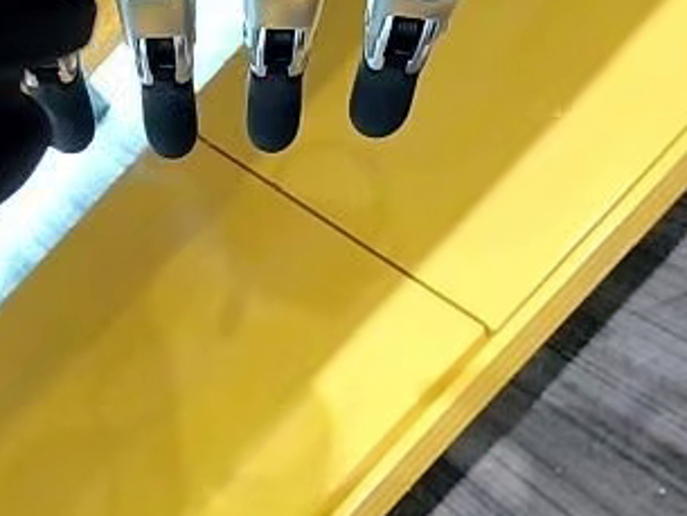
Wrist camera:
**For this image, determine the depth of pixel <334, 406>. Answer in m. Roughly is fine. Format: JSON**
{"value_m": 0.42}

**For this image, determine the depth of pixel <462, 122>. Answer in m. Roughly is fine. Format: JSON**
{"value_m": 0.46}

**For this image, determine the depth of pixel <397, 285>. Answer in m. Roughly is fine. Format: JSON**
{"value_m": 0.43}

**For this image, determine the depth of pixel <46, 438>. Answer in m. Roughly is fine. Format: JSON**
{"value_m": 0.51}

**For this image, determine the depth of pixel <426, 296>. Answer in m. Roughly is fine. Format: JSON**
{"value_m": 0.42}

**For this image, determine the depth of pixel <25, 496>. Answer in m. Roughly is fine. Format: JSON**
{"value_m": 0.49}

